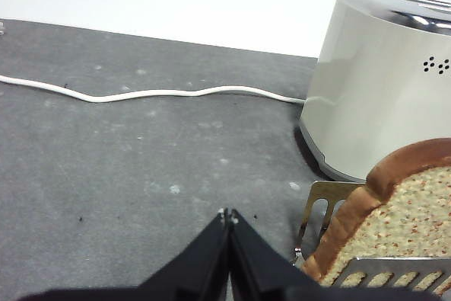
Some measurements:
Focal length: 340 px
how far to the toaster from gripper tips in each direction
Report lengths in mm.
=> To get to the toaster: 137 millimeters to the right, 16 millimeters up and 185 millimeters forward.
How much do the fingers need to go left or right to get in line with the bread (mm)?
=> I'd say 92 millimeters to the right.
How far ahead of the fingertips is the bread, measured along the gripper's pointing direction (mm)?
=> Close to 40 millimeters.
